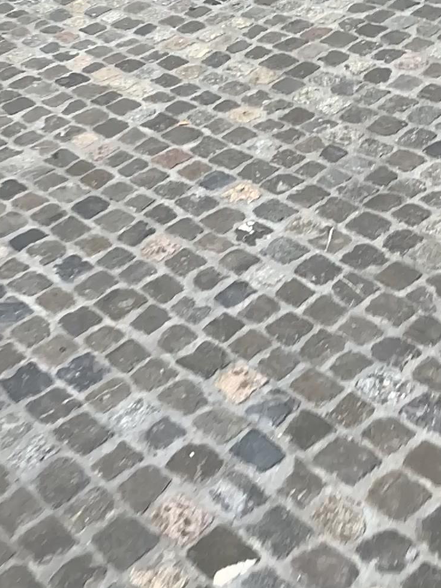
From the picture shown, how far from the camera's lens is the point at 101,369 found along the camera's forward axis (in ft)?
6.97

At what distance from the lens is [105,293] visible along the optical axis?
2.33 meters

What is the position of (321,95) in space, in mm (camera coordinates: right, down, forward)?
(314, -617, 2961)

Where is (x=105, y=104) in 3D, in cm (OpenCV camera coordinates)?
(-37, -62, 310)

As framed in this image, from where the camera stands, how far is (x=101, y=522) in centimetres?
179

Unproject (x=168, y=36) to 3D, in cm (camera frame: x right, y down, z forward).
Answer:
(-19, -93, 344)

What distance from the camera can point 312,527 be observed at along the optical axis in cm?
173

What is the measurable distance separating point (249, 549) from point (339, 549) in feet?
0.51

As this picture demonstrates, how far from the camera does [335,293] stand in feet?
7.29

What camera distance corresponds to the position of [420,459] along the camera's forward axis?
1817 millimetres

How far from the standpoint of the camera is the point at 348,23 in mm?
3332

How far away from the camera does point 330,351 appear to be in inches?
81.6

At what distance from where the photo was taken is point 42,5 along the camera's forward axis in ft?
12.6

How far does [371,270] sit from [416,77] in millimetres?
972
